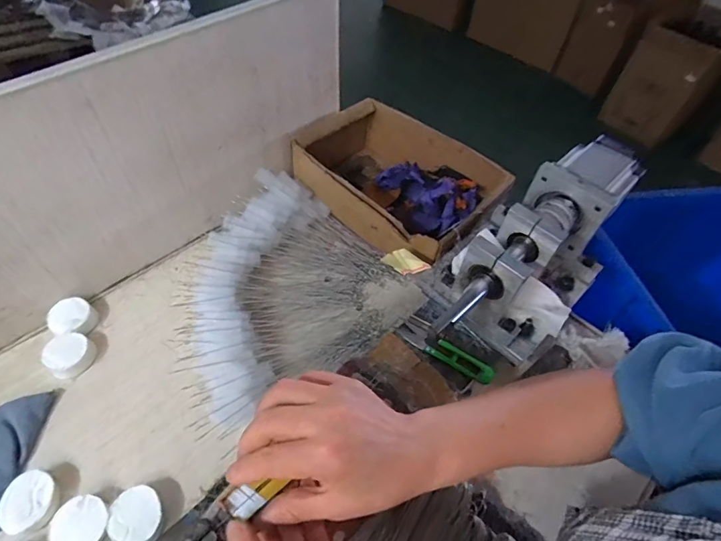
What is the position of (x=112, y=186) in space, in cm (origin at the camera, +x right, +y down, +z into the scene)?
(-28.8, -9.7, 48.1)

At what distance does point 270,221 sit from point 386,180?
221mm

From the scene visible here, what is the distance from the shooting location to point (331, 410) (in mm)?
270

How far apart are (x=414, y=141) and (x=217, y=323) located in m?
0.428

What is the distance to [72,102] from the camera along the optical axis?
399mm

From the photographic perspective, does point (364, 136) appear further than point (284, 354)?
Yes

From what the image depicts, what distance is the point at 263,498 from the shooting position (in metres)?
0.287

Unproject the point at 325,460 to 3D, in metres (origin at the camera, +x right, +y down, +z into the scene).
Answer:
(-0.022, 0.114, 0.255)

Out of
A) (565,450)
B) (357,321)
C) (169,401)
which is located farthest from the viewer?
(357,321)

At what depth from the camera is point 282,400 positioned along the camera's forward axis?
285 mm

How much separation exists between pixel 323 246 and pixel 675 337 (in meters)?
0.399

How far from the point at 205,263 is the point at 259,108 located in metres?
0.223

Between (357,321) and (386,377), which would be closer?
(386,377)

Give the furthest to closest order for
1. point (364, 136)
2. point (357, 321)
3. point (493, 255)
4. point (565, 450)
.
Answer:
point (364, 136) → point (357, 321) → point (493, 255) → point (565, 450)

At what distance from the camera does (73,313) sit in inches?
19.83

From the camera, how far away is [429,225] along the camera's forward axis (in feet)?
2.042

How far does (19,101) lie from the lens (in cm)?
36.8

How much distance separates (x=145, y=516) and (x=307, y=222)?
0.392 meters

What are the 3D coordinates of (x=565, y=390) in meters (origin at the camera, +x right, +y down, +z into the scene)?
(0.158, 0.093, 0.339)

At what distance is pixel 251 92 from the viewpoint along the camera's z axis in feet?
1.813

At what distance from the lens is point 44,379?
0.467 metres

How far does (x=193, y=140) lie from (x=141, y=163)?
70 mm

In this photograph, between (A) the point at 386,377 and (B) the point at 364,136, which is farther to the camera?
(B) the point at 364,136
